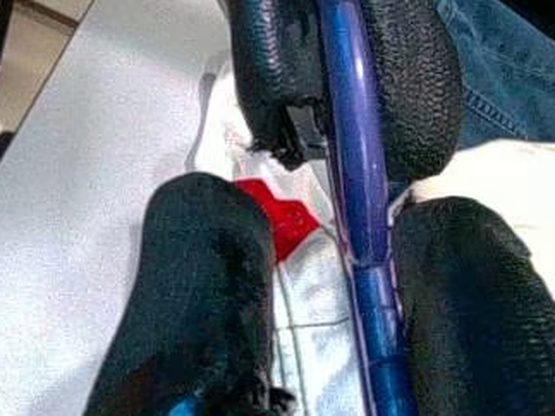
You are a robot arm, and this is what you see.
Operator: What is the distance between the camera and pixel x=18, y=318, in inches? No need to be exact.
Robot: 12 in
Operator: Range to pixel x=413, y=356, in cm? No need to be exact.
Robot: 8 cm
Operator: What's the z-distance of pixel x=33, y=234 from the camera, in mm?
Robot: 318 mm
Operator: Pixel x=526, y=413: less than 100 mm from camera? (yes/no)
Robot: Yes
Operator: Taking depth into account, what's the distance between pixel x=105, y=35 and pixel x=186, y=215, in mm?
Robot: 354 mm
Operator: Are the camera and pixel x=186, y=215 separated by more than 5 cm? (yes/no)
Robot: Yes
